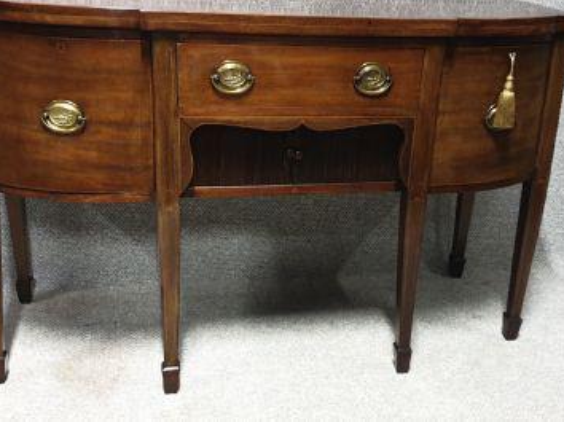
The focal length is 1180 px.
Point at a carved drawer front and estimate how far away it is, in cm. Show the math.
Location: (298, 78)
Opposite edges: (180, 78), (419, 82)
Size in the image = √((419 - 180)² + (82 - 78)²) = 239 px
Actual size ≈ 54.4 cm
Depth = focal length · actual size / size in the image = 1180 · 54.4 / 239 = 268.6 cm
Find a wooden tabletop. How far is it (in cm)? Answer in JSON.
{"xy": [249, 11], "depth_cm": 263.4}
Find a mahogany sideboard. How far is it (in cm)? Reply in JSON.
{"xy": [254, 112], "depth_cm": 268.0}
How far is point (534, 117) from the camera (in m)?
2.915
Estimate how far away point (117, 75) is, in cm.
261.1
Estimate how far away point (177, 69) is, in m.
2.623
